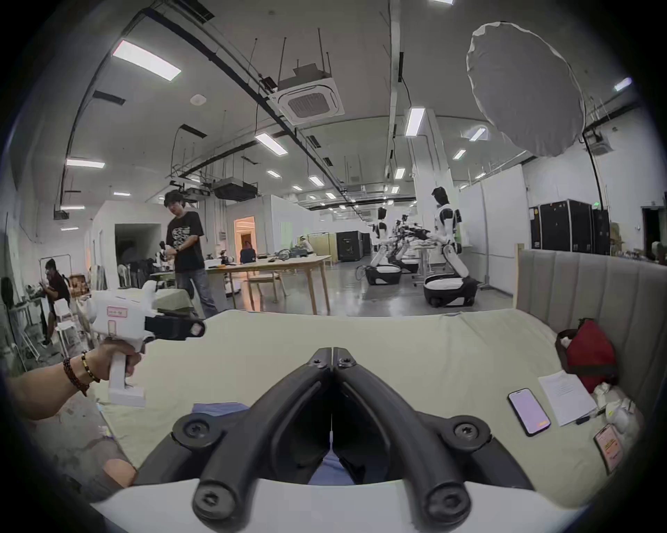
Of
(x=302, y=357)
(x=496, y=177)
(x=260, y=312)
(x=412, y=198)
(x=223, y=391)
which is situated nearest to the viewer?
(x=223, y=391)

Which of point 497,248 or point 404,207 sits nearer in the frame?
point 497,248

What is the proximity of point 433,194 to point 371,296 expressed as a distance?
6.132 ft

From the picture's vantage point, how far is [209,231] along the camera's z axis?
23.015 ft

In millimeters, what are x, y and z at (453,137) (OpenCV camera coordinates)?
(4643, -5016, 5649)

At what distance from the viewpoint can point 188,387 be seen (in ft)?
1.549

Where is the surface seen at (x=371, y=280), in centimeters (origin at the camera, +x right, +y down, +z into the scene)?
(75.2, 28.2, 389.2)

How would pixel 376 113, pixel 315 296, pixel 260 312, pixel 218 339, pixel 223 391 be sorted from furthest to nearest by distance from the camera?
pixel 376 113
pixel 315 296
pixel 260 312
pixel 218 339
pixel 223 391

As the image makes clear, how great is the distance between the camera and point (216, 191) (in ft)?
19.442

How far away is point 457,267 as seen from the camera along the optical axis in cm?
222.8

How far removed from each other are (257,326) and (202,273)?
71.11 inches

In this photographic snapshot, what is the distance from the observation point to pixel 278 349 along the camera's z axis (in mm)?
791

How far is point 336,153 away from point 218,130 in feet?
16.428

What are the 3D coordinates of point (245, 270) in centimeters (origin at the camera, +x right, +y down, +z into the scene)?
(-101.4, 4.2, 211.2)

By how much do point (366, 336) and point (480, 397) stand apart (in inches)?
22.46

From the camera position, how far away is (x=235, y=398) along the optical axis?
1.512 feet

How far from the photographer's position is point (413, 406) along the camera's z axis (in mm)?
401

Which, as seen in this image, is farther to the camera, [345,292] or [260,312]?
[345,292]

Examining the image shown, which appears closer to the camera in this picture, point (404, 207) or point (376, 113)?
point (376, 113)

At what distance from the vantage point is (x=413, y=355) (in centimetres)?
64.9

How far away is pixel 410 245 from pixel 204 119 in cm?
716.5

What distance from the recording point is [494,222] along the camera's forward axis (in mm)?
2321

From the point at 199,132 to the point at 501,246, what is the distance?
8459mm
